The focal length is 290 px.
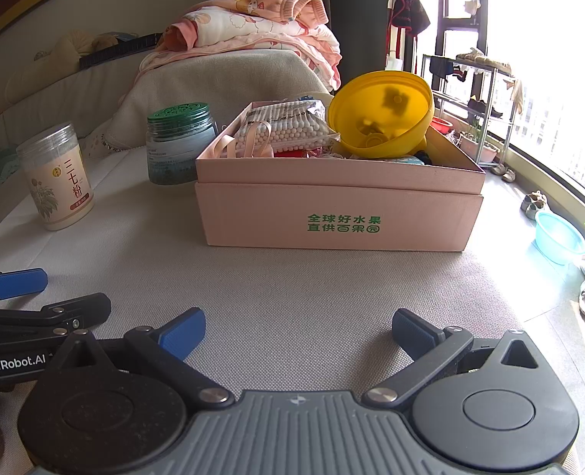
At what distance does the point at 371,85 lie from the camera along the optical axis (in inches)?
9.13

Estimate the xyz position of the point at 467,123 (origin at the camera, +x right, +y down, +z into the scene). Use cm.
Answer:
(153.2, -102.2, 203.9)

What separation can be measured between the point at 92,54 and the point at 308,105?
3.529 feet

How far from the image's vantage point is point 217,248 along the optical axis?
0.20 metres

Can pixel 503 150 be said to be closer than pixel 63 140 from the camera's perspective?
No

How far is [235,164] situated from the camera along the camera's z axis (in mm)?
169

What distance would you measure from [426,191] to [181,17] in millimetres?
433

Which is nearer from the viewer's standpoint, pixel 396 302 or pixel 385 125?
pixel 396 302

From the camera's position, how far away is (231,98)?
373 mm

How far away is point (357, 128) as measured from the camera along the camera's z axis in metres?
0.25

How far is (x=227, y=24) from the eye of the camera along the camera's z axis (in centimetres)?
33.5

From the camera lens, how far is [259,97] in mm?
369

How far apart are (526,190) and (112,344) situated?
2.23 metres

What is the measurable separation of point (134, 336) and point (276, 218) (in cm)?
12.4

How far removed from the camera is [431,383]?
0.06m

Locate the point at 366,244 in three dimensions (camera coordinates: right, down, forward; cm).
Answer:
(5.2, 0.5, 19.7)

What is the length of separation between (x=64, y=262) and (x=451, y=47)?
3243 mm

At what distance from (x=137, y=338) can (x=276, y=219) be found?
125mm

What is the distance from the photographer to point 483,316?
0.483 ft

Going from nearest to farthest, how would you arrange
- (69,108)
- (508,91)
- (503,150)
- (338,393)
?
(338,393), (69,108), (508,91), (503,150)

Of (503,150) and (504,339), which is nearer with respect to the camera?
(504,339)

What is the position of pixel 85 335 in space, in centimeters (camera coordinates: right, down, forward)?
(-6.8, 3.1, 7.2)

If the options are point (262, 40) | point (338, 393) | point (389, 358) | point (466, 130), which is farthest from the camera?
point (466, 130)
